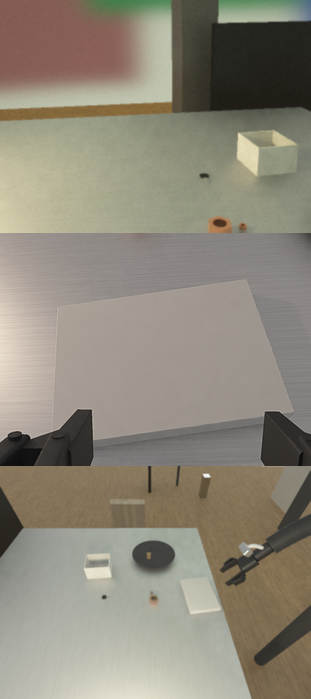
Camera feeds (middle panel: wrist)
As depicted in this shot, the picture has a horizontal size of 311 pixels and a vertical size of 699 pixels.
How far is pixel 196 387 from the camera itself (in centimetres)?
23.7

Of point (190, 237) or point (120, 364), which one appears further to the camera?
point (190, 237)

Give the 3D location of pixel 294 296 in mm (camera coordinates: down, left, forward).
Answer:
(-54, -139, 298)

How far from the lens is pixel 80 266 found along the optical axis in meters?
0.340

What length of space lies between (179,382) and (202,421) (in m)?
0.036

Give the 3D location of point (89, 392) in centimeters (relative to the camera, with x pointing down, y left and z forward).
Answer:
(3.5, 5.3, 24.2)

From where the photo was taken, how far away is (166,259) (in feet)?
1.098

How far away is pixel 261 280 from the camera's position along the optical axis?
31.0 cm

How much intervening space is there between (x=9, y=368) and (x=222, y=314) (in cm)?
20.5

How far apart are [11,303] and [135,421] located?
20.0cm

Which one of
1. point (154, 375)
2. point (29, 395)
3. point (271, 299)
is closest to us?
point (154, 375)

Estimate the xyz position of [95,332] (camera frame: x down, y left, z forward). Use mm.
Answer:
(-16, 54, 270)

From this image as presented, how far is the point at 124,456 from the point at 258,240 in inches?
10.68

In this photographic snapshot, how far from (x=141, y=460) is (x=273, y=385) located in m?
0.118

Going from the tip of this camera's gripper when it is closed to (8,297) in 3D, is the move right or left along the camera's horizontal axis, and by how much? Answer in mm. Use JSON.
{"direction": "left", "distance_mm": 171}

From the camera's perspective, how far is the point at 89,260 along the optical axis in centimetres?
34.4

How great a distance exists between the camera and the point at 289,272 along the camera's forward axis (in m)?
0.312

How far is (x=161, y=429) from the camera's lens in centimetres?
22.3

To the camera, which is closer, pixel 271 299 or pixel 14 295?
pixel 271 299

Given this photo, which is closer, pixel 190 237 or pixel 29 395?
pixel 29 395

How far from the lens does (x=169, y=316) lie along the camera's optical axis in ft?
0.891

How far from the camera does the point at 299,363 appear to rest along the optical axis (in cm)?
26.2

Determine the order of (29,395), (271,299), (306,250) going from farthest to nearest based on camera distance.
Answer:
(306,250)
(271,299)
(29,395)

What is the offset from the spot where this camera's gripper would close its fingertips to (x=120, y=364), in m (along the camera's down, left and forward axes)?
(-0.026, 0.039, 0.117)

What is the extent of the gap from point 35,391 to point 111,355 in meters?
0.079

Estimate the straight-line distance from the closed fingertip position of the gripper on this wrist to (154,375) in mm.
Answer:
112
